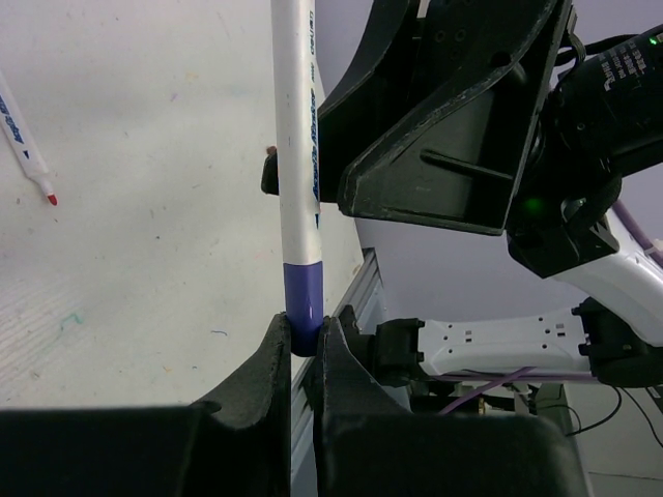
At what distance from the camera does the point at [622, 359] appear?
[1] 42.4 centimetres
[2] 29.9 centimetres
[1] 42.4 centimetres
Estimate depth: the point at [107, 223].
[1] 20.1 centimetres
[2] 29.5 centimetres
[2] 29.5 centimetres
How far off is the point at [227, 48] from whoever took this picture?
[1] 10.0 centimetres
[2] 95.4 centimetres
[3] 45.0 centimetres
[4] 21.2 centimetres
[3] 45.0 centimetres
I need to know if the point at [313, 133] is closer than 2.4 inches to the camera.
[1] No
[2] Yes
[1] No
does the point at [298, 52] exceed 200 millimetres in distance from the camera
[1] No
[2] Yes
[1] No
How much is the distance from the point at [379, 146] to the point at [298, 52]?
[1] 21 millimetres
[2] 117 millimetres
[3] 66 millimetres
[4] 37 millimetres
[4] 37 millimetres
